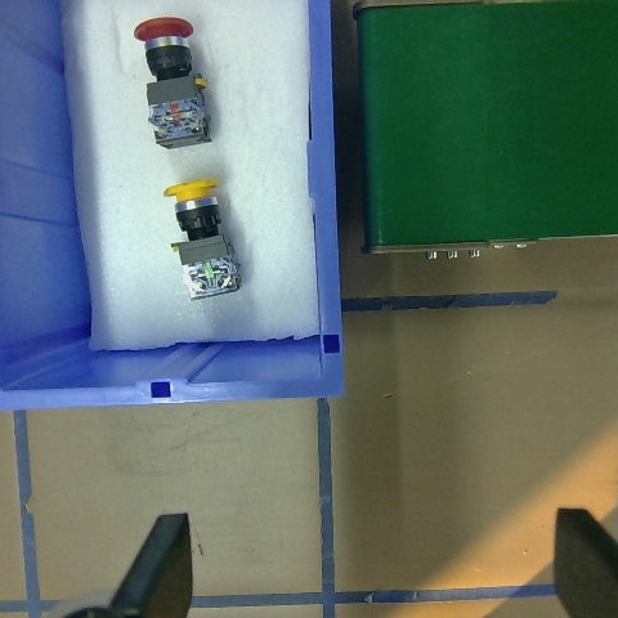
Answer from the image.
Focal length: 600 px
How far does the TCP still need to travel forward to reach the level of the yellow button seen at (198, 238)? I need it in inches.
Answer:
10.2 inches.
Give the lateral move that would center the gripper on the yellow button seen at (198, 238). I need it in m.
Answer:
Left by 0.099 metres.
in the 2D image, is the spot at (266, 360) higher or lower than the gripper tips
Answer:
Higher.
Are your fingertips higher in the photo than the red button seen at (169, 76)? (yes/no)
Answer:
No.
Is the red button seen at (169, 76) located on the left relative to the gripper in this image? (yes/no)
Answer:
Yes.
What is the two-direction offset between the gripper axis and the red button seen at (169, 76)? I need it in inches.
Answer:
Left by 4.6 inches and up by 7.3 inches.
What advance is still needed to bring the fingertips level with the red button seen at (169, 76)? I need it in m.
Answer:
0.262 metres.
